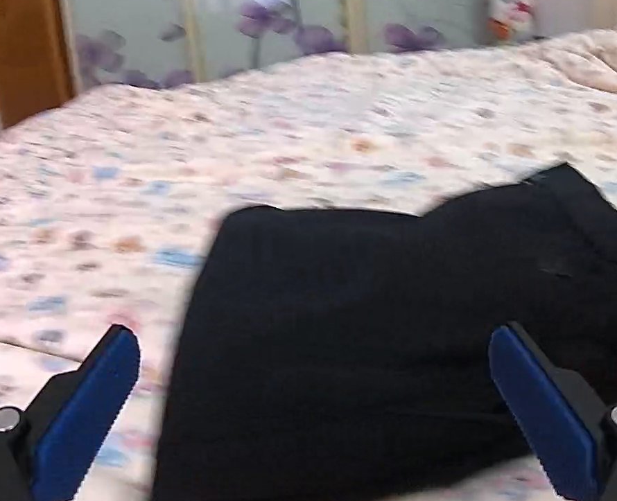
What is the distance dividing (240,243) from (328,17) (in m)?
2.010

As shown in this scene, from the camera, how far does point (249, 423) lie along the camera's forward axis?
0.661 feet

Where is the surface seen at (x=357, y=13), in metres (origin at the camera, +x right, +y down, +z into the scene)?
(0.251, -1.218, 1.945)

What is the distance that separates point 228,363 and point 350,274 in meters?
0.100

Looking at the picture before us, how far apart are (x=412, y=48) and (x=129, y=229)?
2.062 meters

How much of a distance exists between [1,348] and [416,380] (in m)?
0.322

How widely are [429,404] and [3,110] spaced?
345.2 cm

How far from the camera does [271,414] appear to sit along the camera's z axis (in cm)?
20.5

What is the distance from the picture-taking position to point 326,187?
49.3cm

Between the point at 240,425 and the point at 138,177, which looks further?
the point at 138,177

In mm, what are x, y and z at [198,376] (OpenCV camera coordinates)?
(-63, 73, 233)

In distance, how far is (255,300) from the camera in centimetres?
28.0

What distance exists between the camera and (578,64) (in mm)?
872

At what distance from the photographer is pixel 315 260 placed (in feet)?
0.992

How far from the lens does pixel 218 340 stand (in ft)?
0.833

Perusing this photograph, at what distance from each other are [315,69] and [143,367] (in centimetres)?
108.9

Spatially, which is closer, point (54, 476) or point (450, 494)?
point (54, 476)

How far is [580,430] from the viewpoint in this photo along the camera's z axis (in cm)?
6.6

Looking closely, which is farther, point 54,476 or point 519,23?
point 519,23

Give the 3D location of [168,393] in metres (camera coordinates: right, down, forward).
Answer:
(-0.079, 0.082, 0.223)

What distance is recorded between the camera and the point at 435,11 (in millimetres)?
1947

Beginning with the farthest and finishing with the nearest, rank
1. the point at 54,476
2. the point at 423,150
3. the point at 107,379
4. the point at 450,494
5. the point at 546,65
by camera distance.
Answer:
the point at 546,65 > the point at 423,150 > the point at 450,494 > the point at 107,379 > the point at 54,476

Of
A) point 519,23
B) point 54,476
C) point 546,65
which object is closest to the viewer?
point 54,476
